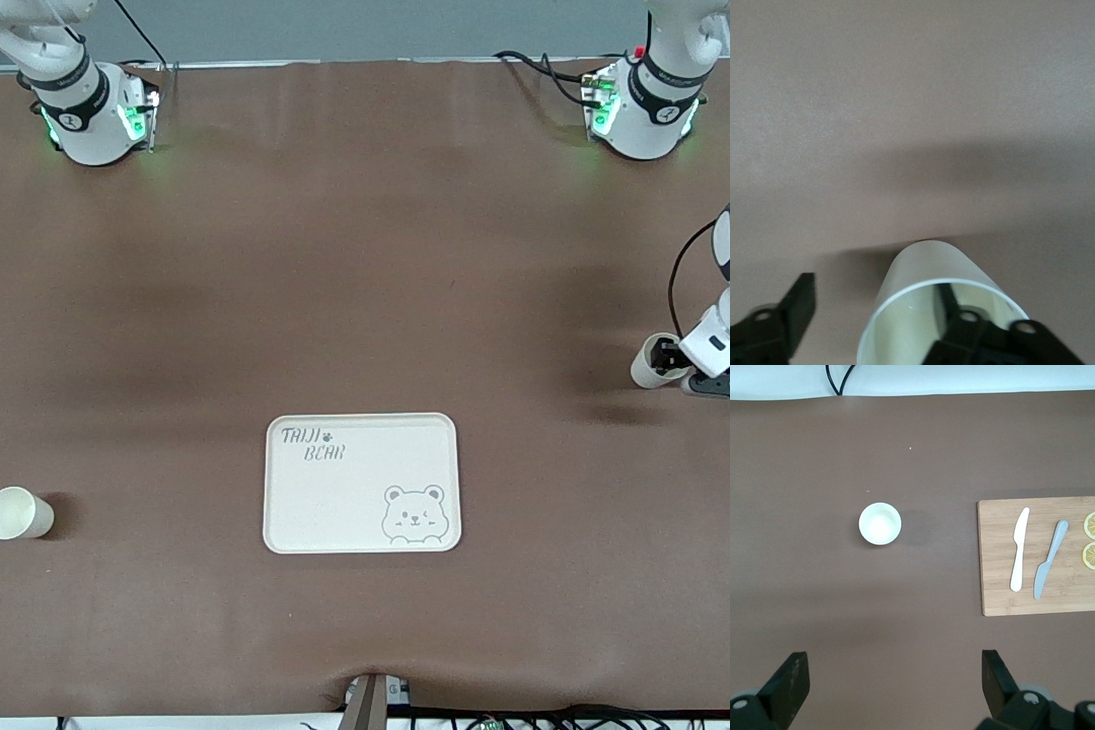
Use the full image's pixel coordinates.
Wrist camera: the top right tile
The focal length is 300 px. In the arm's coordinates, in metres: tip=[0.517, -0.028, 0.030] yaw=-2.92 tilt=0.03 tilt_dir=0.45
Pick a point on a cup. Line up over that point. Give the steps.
Cup: pixel (931, 266)
Spot straight below the gripper: (873, 297)
Gap right in the image ≈ 0.030 m
Gap up in the image ≈ 0.026 m
Image right, in the arm's axes = (cos(yaw), sin(yaw)) = (cos(-2.92), sin(-2.92)) = (-0.976, -0.220)
Image up, in the arm's axes = (-sin(yaw), cos(yaw)) = (0.220, -0.976)
Move = gap right × image right + gap up × image up = 0.030 × (-0.976, -0.220) + 0.026 × (0.220, -0.976) = (-0.024, -0.032) m
Goal = tip + move = (0.517, -0.028) + (-0.024, -0.032) = (0.493, -0.060) m
Length of the move = √((-0.024)² + (-0.032)²) = 0.040 m
Lined up before moving (within 0.02 m)? 0.040 ≥ 0.02, so no
